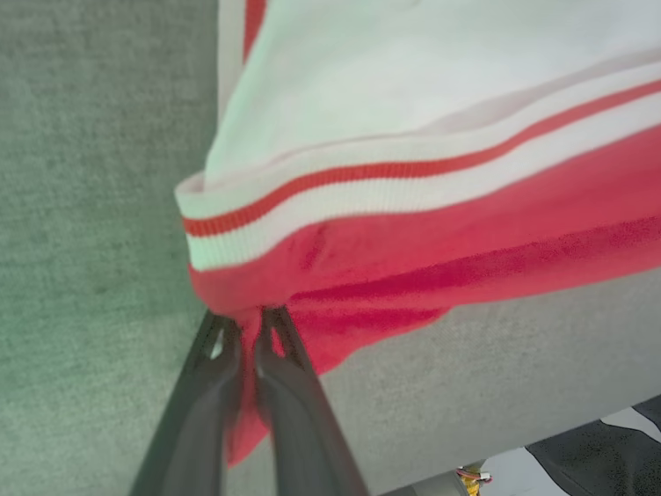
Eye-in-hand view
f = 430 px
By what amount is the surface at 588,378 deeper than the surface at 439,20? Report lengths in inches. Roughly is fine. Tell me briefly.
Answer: About 5 inches.
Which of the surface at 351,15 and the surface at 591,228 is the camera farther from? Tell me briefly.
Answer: That's the surface at 591,228.
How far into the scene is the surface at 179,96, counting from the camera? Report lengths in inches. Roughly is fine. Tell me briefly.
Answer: It's roughly 3 inches from the lens.
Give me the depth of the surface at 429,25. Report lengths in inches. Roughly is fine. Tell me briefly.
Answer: Estimated at 3 inches.
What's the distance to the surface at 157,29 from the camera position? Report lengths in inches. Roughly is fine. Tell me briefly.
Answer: About 3 inches from the camera.
